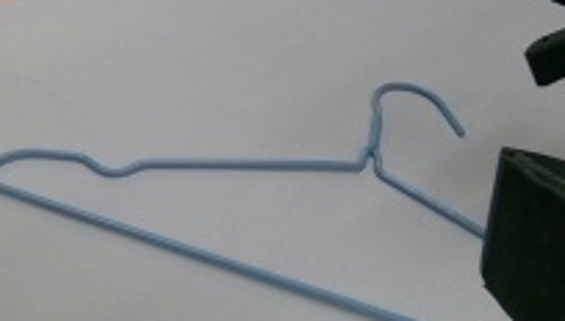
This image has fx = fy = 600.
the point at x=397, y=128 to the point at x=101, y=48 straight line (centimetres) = 20.7
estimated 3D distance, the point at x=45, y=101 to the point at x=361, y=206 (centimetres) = 19.9
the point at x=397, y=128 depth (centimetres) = 40.6
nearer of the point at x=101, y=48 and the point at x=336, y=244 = point at x=336, y=244
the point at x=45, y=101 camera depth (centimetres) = 35.6
